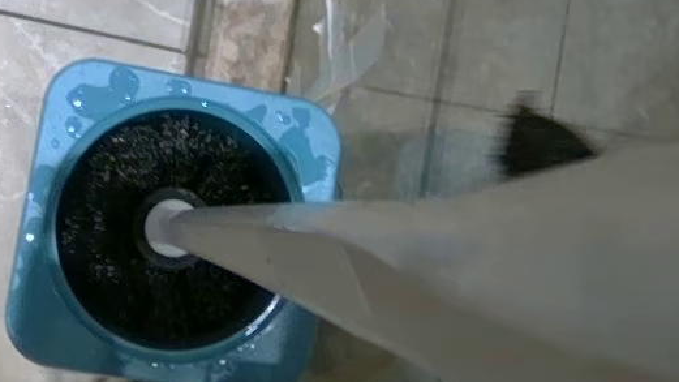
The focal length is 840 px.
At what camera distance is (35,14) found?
419 mm

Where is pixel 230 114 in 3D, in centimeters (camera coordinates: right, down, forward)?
(-3.7, -2.6, 28.1)

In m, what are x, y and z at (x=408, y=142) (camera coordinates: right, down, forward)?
(0.035, -0.027, 0.474)

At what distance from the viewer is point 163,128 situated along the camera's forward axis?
0.27 m

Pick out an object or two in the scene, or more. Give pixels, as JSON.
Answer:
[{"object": "toilet brush", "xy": [168, 226]}]

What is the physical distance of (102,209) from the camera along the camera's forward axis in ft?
0.88

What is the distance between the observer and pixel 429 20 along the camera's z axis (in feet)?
1.57

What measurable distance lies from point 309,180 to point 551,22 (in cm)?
26.9

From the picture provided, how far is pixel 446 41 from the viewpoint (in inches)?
18.99

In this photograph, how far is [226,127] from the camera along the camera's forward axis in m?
0.28

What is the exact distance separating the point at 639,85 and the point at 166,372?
1.172 feet

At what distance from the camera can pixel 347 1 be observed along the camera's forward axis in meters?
0.42

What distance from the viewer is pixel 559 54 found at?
506 millimetres

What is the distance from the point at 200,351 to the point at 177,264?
0.03m

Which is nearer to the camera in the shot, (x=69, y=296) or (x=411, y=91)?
(x=69, y=296)
